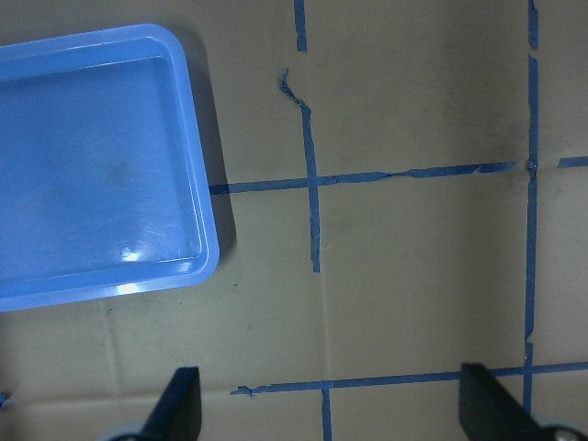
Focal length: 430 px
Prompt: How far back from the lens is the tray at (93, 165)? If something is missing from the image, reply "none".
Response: Roughly 46.3 cm from the viewpoint.

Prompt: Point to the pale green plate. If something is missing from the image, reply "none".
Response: none

